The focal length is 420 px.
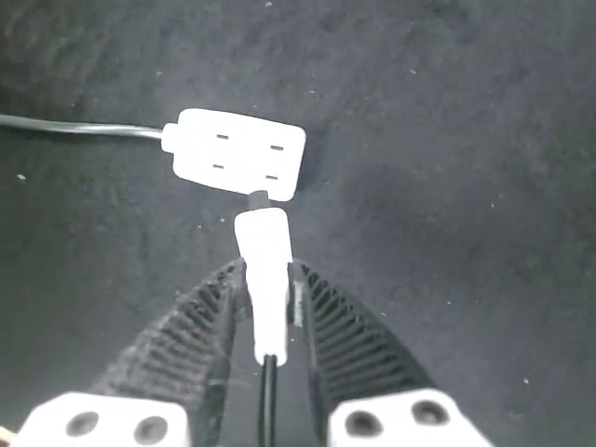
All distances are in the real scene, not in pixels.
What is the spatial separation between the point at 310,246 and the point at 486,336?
0.099 metres

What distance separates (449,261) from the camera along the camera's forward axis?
0.651 ft

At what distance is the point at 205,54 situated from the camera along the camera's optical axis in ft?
0.573

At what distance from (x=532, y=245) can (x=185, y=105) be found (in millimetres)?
168

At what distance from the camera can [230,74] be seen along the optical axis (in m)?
0.177

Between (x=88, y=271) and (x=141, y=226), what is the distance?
0.110ft

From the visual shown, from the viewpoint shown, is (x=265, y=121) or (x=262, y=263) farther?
(x=265, y=121)

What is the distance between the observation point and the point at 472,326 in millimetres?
207

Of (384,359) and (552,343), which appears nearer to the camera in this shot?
(384,359)

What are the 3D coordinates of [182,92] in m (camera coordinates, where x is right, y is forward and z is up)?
(-0.047, 0.179, 0.052)

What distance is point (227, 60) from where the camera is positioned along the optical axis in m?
0.175

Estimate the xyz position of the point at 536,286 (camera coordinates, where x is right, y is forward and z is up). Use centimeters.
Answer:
(11.6, 20.2, -3.3)

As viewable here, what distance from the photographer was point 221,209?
0.191m

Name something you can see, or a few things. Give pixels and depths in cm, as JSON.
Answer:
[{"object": "white outlet socket block", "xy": [238, 153], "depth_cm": 16.9}, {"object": "white two-prong plug", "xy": [265, 244], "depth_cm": 12.8}]

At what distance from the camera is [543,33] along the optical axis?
17.4 cm

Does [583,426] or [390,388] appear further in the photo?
[583,426]

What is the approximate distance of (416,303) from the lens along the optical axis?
0.203 metres

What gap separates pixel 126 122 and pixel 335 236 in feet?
0.341
